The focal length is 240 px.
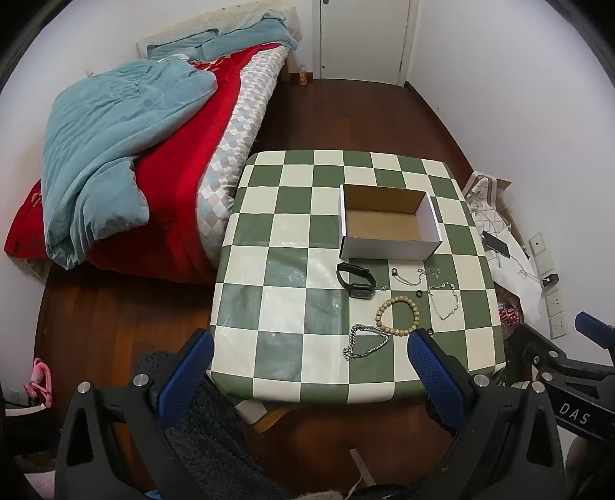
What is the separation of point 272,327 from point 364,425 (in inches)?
22.23

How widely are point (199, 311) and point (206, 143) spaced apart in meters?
0.598

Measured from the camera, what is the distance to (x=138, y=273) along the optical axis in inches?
25.26

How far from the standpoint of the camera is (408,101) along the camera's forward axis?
1600 mm

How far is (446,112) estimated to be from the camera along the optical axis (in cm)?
121.4

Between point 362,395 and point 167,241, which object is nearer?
point 362,395

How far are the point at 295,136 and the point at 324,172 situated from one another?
95.1 cm

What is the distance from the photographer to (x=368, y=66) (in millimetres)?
1623

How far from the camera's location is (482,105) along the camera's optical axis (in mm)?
815

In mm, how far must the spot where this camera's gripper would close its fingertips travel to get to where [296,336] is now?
247

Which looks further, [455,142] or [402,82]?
[402,82]

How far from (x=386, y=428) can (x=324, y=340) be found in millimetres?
561

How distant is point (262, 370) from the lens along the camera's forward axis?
13.22 inches

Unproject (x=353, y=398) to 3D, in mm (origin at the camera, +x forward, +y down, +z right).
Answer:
(317, 212, 69)

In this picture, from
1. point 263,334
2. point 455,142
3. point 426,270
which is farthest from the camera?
point 455,142

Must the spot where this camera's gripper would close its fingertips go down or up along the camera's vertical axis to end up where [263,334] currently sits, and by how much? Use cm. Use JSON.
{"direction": "down", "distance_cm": 8.3}

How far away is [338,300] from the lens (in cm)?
38.8

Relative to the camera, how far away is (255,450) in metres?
0.587

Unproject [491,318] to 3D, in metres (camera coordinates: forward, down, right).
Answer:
(0.357, 0.114, 0.363)

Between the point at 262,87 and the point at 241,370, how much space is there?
1066 mm

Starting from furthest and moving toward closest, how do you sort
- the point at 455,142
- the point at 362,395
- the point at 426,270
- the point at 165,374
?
the point at 455,142 → the point at 426,270 → the point at 362,395 → the point at 165,374

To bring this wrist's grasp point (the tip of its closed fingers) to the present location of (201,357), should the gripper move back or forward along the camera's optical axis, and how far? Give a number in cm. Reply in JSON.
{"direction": "back", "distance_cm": 3.9}

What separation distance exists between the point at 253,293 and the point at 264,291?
0.72 inches

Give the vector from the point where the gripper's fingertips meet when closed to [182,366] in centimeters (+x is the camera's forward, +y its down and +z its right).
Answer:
(-5.5, 0.6, -4.9)

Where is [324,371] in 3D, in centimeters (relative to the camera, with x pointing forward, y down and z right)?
(33.5, 16.9, 2.4)

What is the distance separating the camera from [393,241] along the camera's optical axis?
14.42 inches

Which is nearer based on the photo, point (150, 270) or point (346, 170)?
point (346, 170)
